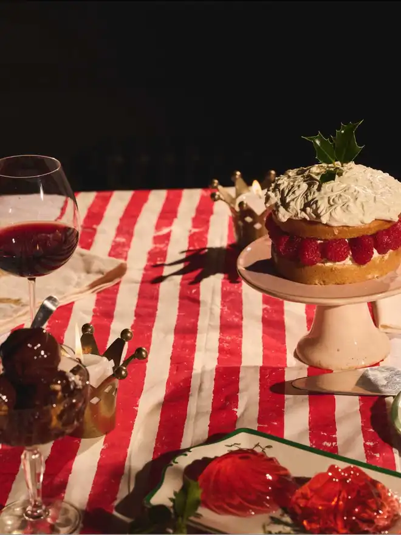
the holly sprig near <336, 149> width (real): 7.1 cm
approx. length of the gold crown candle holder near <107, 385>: 10.2 cm
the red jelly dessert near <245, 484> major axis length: 7.8 cm
